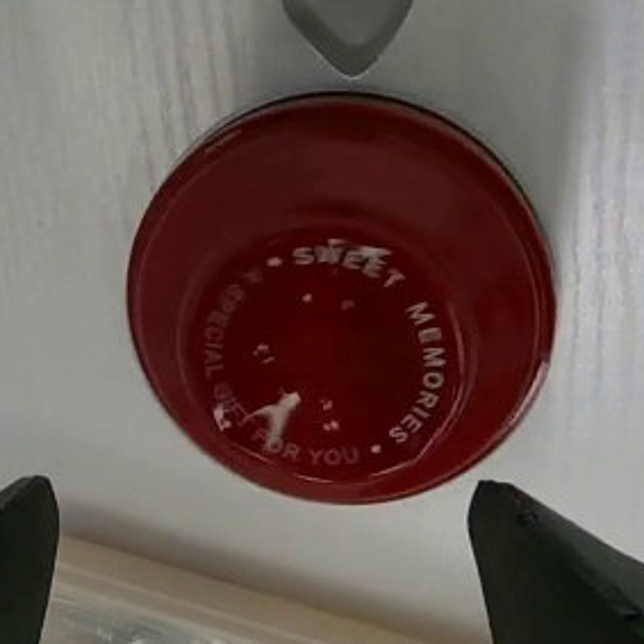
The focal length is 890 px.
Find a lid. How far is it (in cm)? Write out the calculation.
Position in the image: (340, 292)
Edges: (128, 299), (554, 299)
Span in pixels = 554 − 128 = 426 px
Actual span ≈ 8.1 cm
Depth = focal length × actual span / span in pixels = 890 × 8.1 / 426 = 16.9 cm
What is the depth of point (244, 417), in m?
0.171
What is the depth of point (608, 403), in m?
0.191
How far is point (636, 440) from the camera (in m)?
0.194
